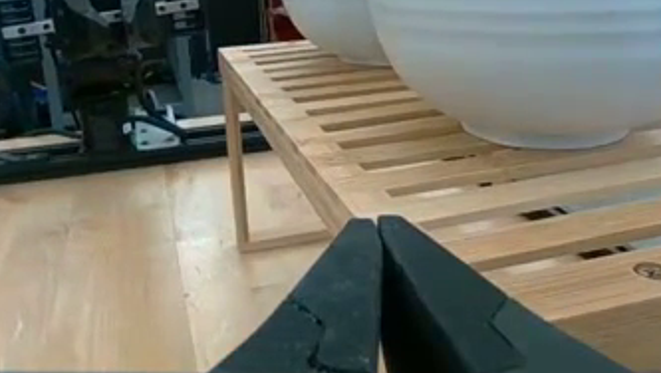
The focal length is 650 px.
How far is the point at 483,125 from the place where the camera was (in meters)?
0.241

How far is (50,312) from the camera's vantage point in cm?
46.1

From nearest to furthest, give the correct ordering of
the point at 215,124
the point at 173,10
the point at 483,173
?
1. the point at 483,173
2. the point at 173,10
3. the point at 215,124

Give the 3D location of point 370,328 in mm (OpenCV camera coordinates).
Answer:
(4, 15, 69)

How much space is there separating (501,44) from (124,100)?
0.605m

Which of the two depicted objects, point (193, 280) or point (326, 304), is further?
point (193, 280)

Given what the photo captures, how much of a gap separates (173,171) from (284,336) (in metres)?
0.683

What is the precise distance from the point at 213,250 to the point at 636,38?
1.364ft

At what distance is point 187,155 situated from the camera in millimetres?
755

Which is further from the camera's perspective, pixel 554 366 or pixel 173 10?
pixel 173 10

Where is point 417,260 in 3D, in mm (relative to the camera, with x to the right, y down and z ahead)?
(12, 10, 88)

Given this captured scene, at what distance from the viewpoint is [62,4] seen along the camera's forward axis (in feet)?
1.760

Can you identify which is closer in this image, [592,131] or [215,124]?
[592,131]

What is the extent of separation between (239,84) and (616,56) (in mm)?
262

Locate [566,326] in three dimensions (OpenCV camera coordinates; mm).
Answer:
(51, 30, 146)

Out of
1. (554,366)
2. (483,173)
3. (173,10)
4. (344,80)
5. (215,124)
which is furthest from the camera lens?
(215,124)

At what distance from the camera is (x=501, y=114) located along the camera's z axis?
0.732 feet

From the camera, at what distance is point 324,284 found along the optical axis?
0.080 m

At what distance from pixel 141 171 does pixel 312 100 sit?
1.497 feet

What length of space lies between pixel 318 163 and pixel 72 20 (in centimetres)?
39.2

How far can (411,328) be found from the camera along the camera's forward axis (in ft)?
0.269

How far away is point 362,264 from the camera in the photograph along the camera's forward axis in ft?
0.284

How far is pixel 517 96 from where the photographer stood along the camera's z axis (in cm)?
20.8
